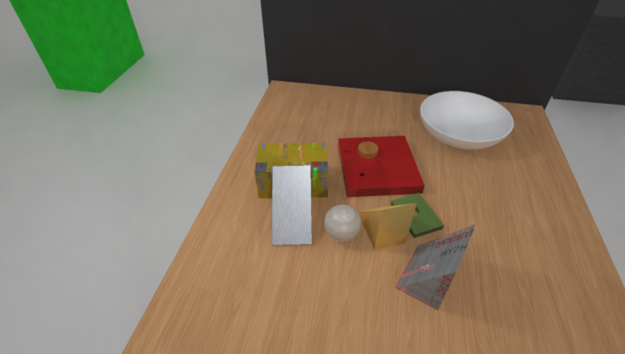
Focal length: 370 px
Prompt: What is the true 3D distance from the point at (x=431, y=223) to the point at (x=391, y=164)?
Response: ~5 in.

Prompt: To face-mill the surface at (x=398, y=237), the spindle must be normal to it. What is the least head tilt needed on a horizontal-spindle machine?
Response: ~0 deg.

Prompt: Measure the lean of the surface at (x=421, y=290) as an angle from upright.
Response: ~0 deg.

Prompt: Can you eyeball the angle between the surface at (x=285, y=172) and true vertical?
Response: ~58 deg.

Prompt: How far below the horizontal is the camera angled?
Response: ~44 deg.

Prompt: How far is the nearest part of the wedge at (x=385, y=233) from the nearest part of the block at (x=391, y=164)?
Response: ~1 in.

